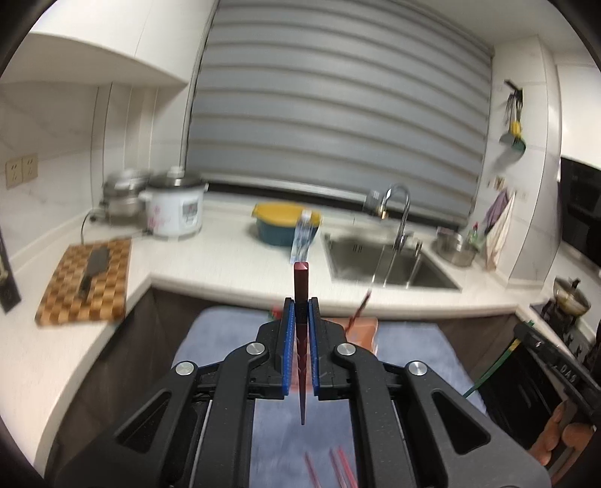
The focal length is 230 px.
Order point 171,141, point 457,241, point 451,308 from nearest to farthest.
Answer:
point 451,308
point 171,141
point 457,241

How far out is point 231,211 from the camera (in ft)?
3.66

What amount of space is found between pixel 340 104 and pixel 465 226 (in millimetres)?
1080

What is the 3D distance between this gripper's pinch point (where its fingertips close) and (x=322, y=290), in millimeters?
556

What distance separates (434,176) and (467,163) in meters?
0.27

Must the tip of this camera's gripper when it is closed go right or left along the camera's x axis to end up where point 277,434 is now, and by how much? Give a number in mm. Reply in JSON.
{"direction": "left", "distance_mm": 42}

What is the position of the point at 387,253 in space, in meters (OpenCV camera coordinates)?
(0.444, 0.053, 1.124)

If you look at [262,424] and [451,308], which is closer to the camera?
[262,424]

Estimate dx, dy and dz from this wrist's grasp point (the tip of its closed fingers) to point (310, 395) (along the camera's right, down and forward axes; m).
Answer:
(0.019, 0.271, 0.262)

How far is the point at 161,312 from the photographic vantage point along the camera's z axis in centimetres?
65.2

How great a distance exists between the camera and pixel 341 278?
0.75m

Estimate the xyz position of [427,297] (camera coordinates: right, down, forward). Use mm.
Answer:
(443, 190, 707)

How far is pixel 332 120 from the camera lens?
39.04 inches

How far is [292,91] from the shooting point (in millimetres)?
927

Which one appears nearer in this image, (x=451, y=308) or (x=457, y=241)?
(x=451, y=308)

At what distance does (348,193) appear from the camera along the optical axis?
113.8 cm

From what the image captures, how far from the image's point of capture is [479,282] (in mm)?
889

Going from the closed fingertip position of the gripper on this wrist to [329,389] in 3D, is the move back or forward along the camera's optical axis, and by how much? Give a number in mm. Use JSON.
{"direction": "back", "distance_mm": 68}

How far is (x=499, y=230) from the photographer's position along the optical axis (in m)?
0.88

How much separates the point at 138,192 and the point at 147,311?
1.561 feet

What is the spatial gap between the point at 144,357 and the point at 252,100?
114.8 cm

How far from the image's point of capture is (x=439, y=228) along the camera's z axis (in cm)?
126.5

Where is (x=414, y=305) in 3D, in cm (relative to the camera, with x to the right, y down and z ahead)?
(36.6, 19.7, 66.0)

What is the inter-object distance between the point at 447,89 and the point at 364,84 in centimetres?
52.5

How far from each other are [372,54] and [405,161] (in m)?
0.61

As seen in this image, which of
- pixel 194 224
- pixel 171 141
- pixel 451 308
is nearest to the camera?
pixel 451 308

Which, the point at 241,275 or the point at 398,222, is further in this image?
the point at 398,222
